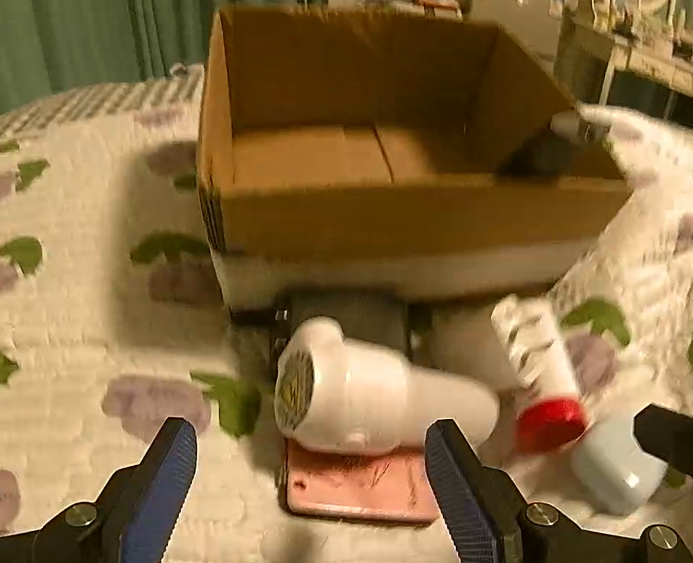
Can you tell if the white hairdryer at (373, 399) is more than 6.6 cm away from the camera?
Yes.
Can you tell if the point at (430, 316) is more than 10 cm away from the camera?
Yes.
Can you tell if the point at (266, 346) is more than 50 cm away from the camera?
No.
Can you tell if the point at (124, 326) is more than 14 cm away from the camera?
Yes.
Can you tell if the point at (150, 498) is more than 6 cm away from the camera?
Yes.
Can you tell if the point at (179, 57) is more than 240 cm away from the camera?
No.
